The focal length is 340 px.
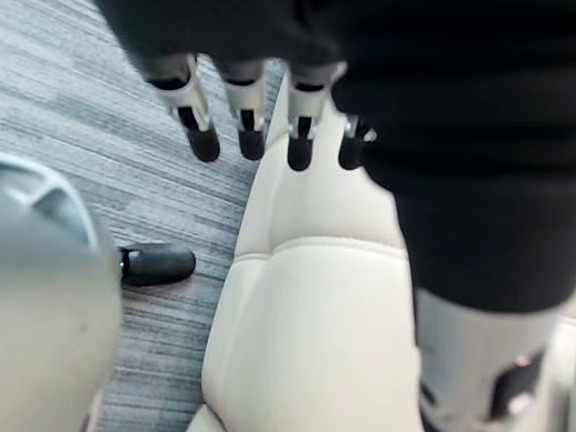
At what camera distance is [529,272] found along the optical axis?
4.8cm

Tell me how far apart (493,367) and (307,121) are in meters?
0.122

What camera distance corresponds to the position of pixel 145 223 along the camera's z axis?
584 millimetres

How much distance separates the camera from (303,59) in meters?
0.073

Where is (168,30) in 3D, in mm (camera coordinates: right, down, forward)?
(-24, -37, 69)

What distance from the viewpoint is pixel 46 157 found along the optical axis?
546 millimetres

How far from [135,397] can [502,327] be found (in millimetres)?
637

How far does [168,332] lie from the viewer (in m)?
0.581

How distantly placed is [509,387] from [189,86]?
12.6 centimetres

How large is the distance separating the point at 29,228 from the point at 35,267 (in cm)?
1.7

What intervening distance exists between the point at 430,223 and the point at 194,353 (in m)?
0.619

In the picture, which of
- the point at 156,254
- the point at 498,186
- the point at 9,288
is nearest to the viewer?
the point at 498,186

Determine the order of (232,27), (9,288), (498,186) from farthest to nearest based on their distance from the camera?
(9,288) → (232,27) → (498,186)

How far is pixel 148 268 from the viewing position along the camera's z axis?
56.2cm

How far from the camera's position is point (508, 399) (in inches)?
2.56

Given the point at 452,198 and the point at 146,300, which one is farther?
the point at 146,300

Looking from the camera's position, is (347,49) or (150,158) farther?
(150,158)

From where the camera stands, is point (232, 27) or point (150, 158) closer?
point (232, 27)

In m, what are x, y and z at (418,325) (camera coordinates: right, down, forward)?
(0.026, 0.022, 0.067)

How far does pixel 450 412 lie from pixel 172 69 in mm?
113

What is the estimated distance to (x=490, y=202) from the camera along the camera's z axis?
4.5 cm

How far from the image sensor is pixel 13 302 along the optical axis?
0.130 meters

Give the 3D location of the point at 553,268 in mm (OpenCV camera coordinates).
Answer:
(38, 8, 48)
